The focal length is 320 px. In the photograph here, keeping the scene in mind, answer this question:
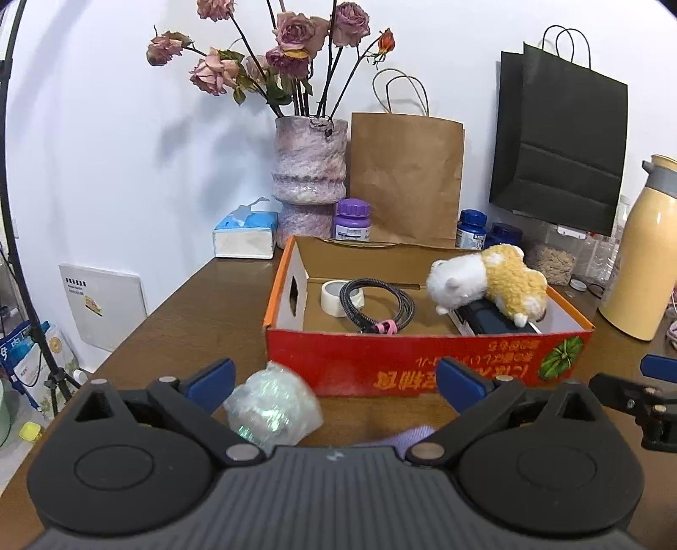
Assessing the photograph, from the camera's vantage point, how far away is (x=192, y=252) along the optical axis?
72.3cm

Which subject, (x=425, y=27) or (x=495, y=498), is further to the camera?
(x=425, y=27)

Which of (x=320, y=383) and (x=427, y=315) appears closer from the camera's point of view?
(x=320, y=383)

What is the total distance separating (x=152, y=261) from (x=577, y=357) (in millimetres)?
908

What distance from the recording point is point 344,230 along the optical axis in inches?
20.53

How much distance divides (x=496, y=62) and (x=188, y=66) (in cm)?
66.1

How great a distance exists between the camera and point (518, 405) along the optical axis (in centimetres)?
8.0

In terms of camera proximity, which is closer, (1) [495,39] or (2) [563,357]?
(2) [563,357]

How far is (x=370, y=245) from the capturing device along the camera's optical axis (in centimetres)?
44.0

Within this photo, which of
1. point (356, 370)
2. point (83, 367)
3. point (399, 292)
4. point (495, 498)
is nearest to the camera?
point (495, 498)

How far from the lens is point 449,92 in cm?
50.9

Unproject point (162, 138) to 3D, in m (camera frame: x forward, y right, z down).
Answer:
(0.606, -0.410, -0.341)

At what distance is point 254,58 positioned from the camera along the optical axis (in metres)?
0.42

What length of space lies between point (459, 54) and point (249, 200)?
0.54 meters

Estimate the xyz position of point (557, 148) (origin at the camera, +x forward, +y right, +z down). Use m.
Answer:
(0.424, 0.393, -0.239)

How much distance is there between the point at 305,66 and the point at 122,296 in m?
0.82

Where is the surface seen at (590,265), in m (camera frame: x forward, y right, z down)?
(0.594, 0.627, -0.042)

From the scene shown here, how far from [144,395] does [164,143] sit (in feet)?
2.39

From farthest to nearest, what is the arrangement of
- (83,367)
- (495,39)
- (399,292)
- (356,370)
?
(83,367) > (495,39) > (399,292) > (356,370)

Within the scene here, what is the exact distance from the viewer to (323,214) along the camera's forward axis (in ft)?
1.77

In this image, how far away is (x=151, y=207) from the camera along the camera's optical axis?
0.68 meters

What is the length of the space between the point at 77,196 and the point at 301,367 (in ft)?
3.07

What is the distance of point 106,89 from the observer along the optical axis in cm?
54.9
